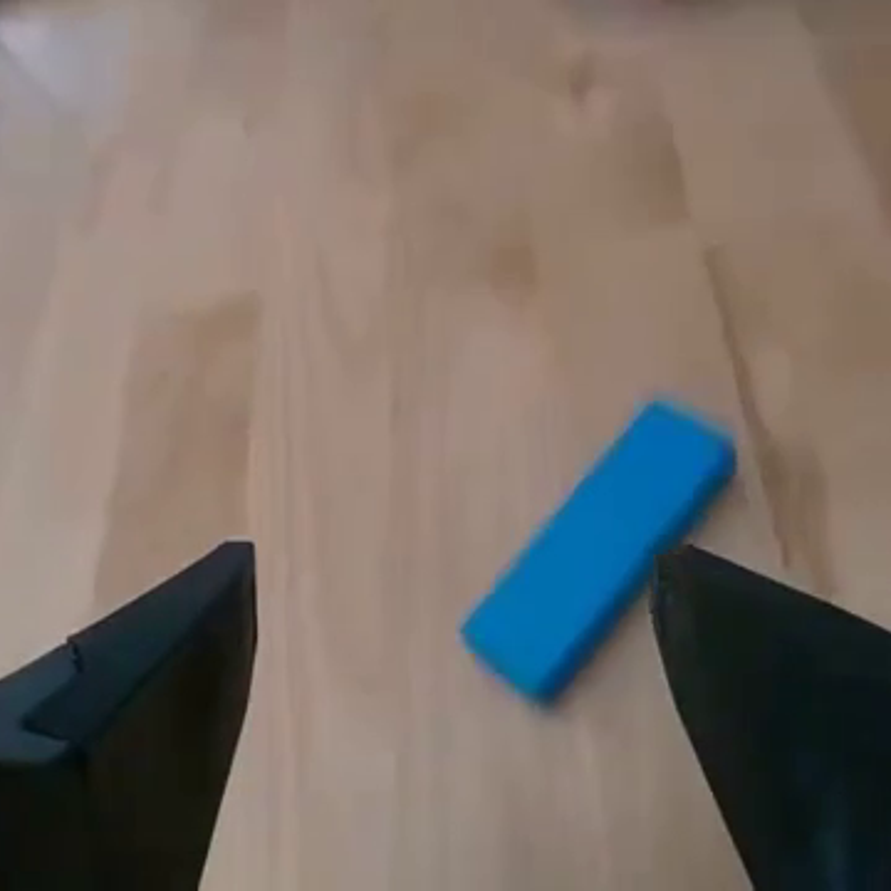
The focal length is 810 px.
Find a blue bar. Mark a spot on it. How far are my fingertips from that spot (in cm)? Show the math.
Where the fingertips would meet: at (456, 594), depth: about 11.0 cm
Blue bar: at (600, 545), depth: about 18.6 cm
Forward = object depth - fingertip depth = 18.6 - 11.0 = 7.6 cm
Right of the fingertips: about 4.0 cm
Down from the fingertips: about 0.2 cm
Distance = sqrt(forward^2 + right^2 + down^2) = sqrt(7.6^2 + 4.0^2 + 0.2^2) = 8.6 cm
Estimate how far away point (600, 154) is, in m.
0.264
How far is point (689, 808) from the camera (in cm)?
16.7
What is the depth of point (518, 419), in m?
0.225
